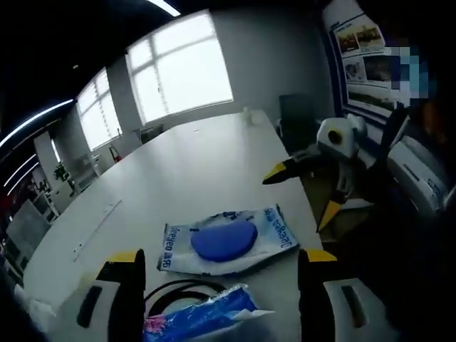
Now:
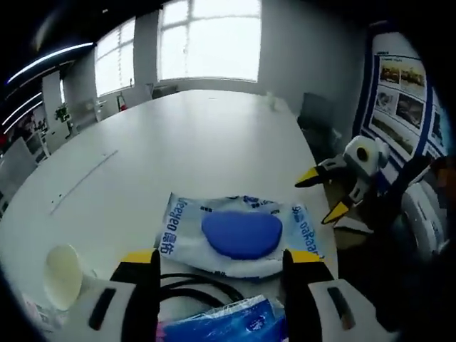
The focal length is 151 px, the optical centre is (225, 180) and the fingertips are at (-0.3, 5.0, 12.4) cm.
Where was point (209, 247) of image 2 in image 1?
[197, 257]
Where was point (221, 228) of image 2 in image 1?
[206, 241]
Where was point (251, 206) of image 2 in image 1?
[229, 219]
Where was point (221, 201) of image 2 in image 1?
[204, 221]
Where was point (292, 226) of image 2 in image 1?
[266, 226]
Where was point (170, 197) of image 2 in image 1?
[165, 226]
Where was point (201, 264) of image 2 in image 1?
[192, 270]
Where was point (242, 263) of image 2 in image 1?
[224, 263]
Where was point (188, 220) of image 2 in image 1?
[180, 241]
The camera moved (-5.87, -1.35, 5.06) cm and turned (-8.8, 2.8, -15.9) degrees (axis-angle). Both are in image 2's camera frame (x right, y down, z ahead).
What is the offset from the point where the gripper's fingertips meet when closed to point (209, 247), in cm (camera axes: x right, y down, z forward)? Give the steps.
In image 1: (197, 257)
Lens distortion: too large to triangulate
Estimated depth ≈ 16.9 cm
Right of the camera ≈ -1.9 cm
Down from the camera ≈ 8.1 cm
Offset = (right, down, depth) − fingertips = (-1.9, 8.1, 16.9) − (-0.3, 5.0, 12.4) = (-1.6, 3.1, 4.5) cm
Would closing now pinch that exact spot? no
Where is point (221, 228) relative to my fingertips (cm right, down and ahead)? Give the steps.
In image 1: (206, 241)
Lens distortion: too large to triangulate
Estimated depth ≈ 18.8 cm
Right of the camera ≈ -0.4 cm
Down from the camera ≈ 6.1 cm
Offset = (right, down, depth) − fingertips = (-0.4, 6.1, 18.8) − (-0.3, 5.0, 12.4) = (-0.1, 1.1, 6.4) cm
Would closing now pinch that exact spot? no
